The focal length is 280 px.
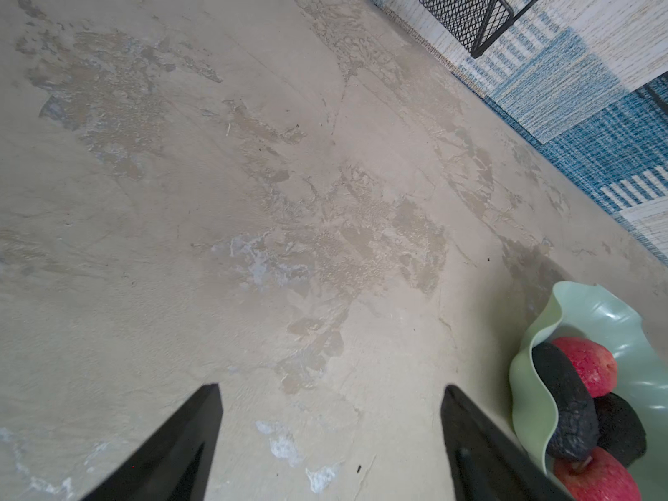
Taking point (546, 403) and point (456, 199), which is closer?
point (546, 403)

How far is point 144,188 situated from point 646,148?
65.9 centimetres

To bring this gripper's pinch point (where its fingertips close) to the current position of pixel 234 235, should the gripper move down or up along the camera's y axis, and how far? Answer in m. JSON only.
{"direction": "up", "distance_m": 0.060}

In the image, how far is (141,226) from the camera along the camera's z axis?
0.624 feet

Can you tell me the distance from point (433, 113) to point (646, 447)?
391mm

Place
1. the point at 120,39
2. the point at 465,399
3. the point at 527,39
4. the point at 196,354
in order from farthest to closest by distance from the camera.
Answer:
the point at 527,39
the point at 120,39
the point at 196,354
the point at 465,399

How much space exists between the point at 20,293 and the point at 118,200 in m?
0.070

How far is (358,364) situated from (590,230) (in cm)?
46.4

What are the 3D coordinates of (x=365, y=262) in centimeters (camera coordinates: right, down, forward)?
(2.8, 1.0, 25.9)

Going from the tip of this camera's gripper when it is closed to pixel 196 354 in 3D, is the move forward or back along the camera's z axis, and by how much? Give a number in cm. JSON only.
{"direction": "forward", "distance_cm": 9.0}

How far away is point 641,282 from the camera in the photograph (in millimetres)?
483

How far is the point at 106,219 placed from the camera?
0.599 feet

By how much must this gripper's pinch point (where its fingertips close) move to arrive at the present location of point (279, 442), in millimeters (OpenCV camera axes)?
(-36, 74, 99)

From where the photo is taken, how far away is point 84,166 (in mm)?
184

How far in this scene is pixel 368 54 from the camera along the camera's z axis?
334 millimetres

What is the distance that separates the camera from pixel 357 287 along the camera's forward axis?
249mm

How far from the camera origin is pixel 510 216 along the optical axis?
372 millimetres

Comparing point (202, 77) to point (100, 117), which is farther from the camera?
point (202, 77)

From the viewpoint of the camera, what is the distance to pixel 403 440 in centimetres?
23.2

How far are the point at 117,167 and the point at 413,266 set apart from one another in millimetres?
255

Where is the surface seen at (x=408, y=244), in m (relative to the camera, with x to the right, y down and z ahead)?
(0.076, -0.006, 0.286)

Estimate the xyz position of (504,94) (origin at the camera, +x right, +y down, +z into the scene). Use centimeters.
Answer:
(26.5, -22.7, 43.1)

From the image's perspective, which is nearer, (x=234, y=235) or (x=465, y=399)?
(x=465, y=399)

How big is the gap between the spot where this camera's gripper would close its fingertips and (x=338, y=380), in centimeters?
13.5

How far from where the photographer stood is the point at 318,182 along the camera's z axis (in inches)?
10.18

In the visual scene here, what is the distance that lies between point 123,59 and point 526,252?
1.520ft

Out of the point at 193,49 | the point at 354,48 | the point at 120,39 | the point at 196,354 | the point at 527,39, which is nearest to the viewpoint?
the point at 196,354
